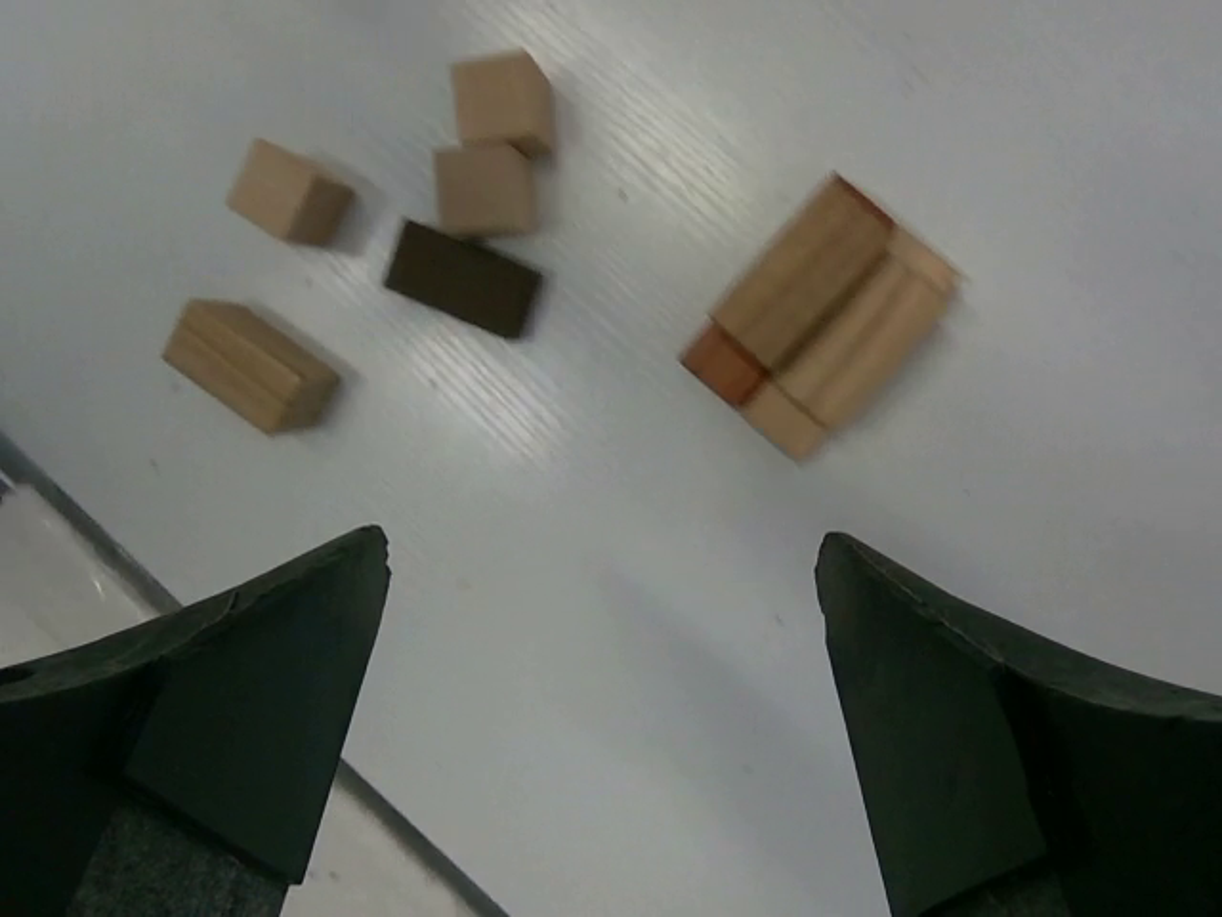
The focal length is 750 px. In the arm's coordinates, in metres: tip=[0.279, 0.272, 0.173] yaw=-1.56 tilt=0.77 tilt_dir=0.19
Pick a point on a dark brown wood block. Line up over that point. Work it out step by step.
Dark brown wood block: pixel (468, 281)
Going straight down, the gripper lands at: (688, 453)
Error right in the image ~ -0.087 m
Error up in the image ~ 0.069 m
Image right, in the arm's axes = (cos(yaw), sin(yaw)) = (cos(-1.56), sin(-1.56)) = (0.011, -1.000)
Image up, in the arm's axes = (-sin(yaw), cos(yaw)) = (1.000, 0.011)
Move = error right * image right + error up * image up = -0.087 * (0.011, -1.000) + 0.069 * (1.000, 0.011) = (0.068, 0.088) m
New position = tip + move = (0.279, 0.272) + (0.068, 0.088) = (0.347, 0.360) m
Distance to move = sqrt(0.068**2 + 0.088**2) = 0.111 m
Lined up before moving (within 0.02 m)? 0.111 >= 0.02, so no
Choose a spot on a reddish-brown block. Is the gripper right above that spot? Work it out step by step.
Reddish-brown block: pixel (715, 358)
Going straight down, the gripper lands at: (688, 453)
Error right in the image ~ 0.010 m
Error up in the image ~ 0.038 m
Image right, in the arm's axes = (cos(yaw), sin(yaw)) = (cos(-1.56), sin(-1.56)) = (0.011, -1.000)
Image up, in the arm's axes = (-sin(yaw), cos(yaw)) = (1.000, 0.011)
Move = error right * image right + error up * image up = 0.010 * (0.011, -1.000) + 0.038 * (1.000, 0.011) = (0.038, -0.010) m
New position = tip + move = (0.279, 0.272) + (0.038, -0.010) = (0.317, 0.262) m
Distance to move = sqrt(0.038**2 + (-0.010)**2) = 0.039 m
Lined up (within 0.02 m)? 0.039 >= 0.02, so no
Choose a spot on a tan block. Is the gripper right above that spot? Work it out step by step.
Tan block: pixel (485, 182)
Going straight down, the gripper lands at: (688, 453)
Error right in the image ~ -0.073 m
Error up in the image ~ 0.104 m
Image right, in the arm's axes = (cos(yaw), sin(yaw)) = (cos(-1.56), sin(-1.56)) = (0.011, -1.000)
Image up, in the arm's axes = (-sin(yaw), cos(yaw)) = (1.000, 0.011)
Move = error right * image right + error up * image up = -0.073 * (0.011, -1.000) + 0.104 * (1.000, 0.011) = (0.103, 0.074) m
New position = tip + move = (0.279, 0.272) + (0.103, 0.074) = (0.382, 0.346) m
Distance to move = sqrt(0.103**2 + 0.074**2) = 0.127 m
Lined up (within 0.02 m)? 0.127 >= 0.02, so no
